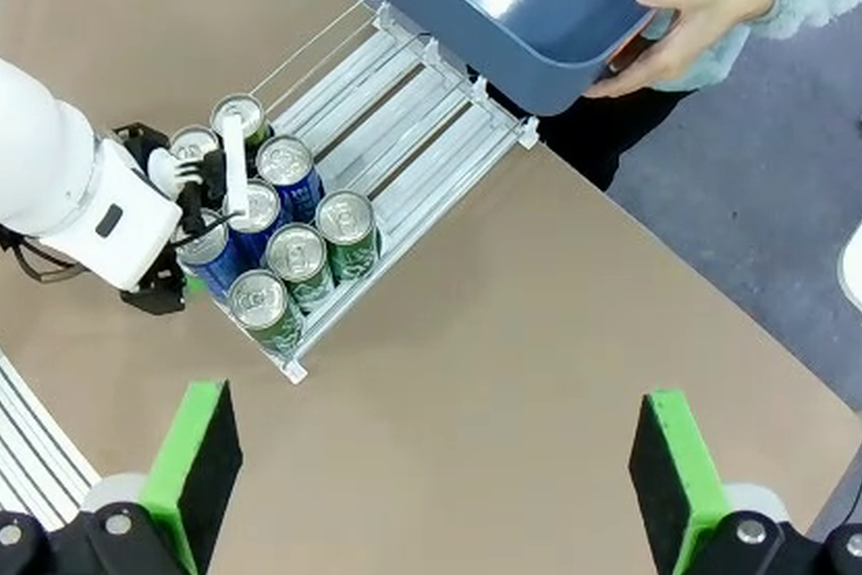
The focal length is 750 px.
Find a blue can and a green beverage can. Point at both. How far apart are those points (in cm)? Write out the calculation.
Blue can: at (287, 169), depth ≈ 66.1 cm
Green beverage can: at (295, 250), depth ≈ 63.3 cm
Difference across the image ≈ 7.1 cm
Depth difference = 66.1 − 63.3 = 2.8 cm
Distance = √(difference across the image² + depth difference²) = √(7.1² + 2.8²) = 7.6 cm
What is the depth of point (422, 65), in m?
0.86
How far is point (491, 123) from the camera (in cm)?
83.7
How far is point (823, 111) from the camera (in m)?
1.91
